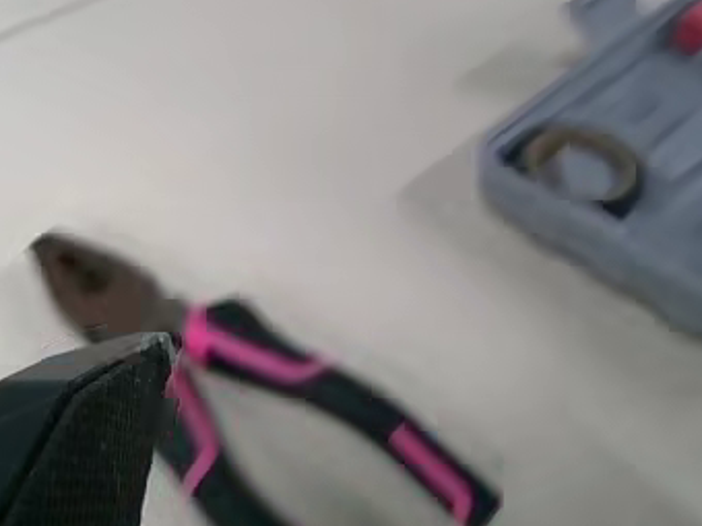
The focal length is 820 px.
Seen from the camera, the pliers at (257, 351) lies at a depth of 22 centimetres.
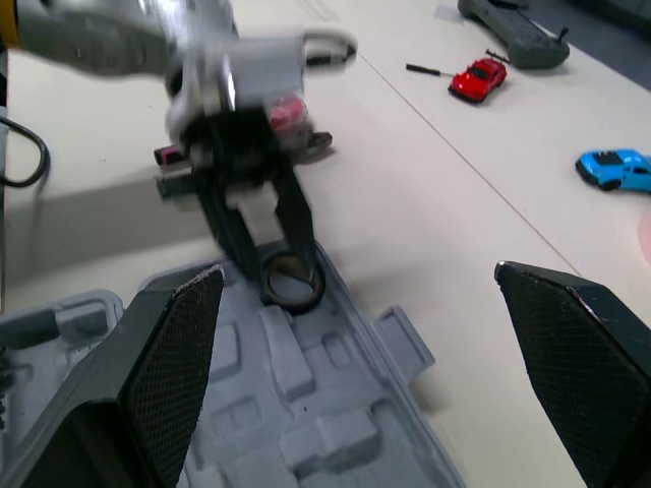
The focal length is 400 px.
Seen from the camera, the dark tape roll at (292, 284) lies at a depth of 27 centimetres.
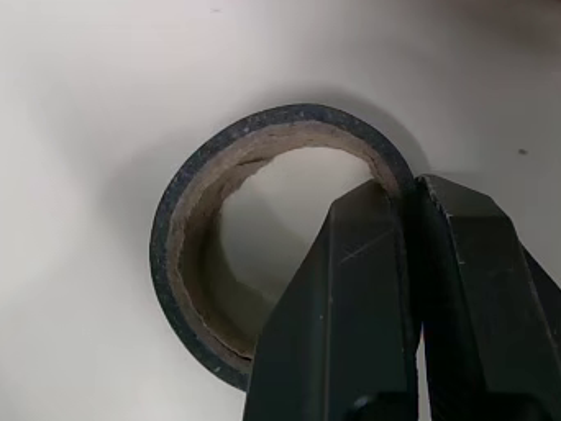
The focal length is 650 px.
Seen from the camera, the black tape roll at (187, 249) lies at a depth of 10 centimetres.
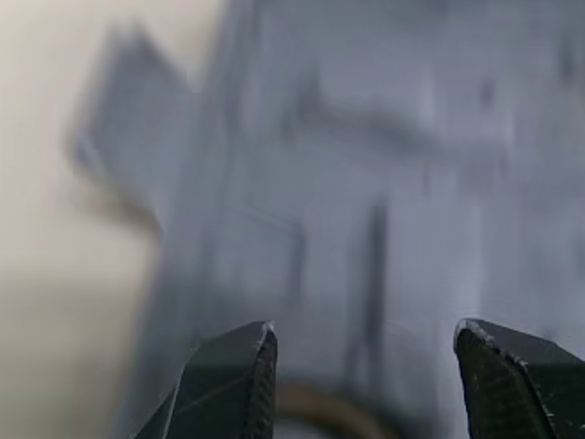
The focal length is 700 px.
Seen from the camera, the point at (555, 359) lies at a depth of 8 centimetres.
